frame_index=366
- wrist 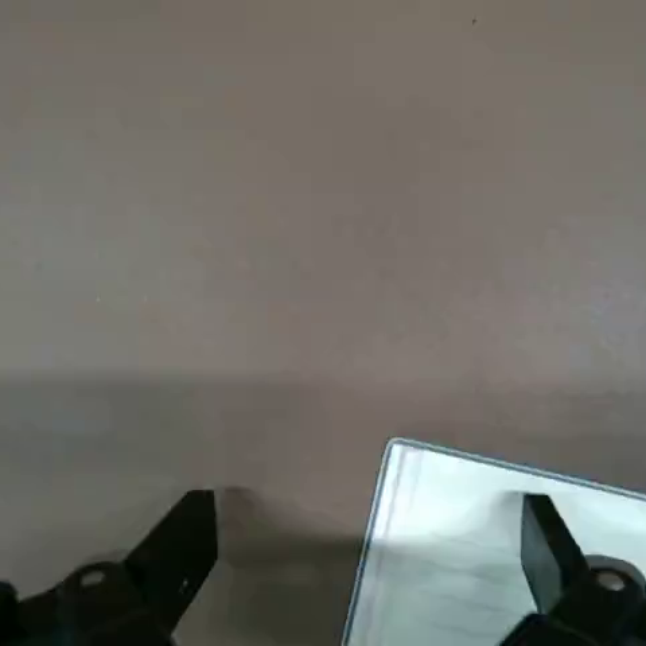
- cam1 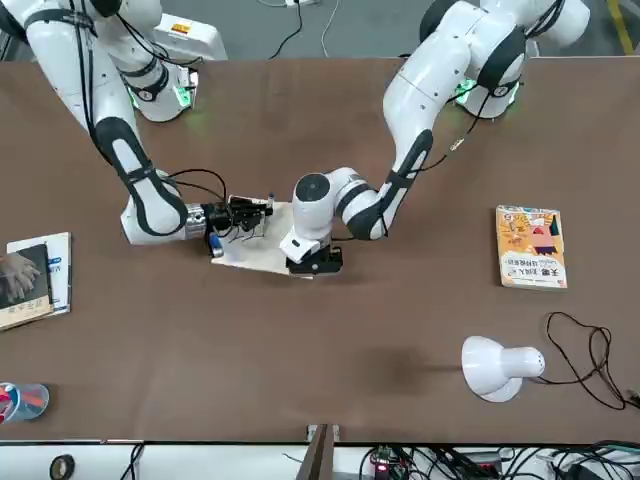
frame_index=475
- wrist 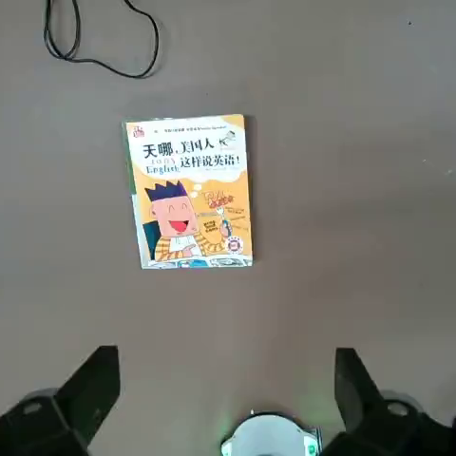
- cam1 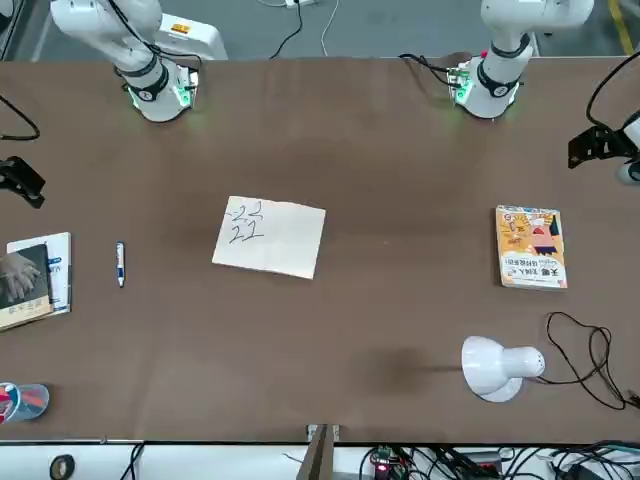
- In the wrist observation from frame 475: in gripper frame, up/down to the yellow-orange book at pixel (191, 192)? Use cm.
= 6.0 up
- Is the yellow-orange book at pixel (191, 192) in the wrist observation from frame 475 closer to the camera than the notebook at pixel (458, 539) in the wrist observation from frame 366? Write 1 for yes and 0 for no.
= 0
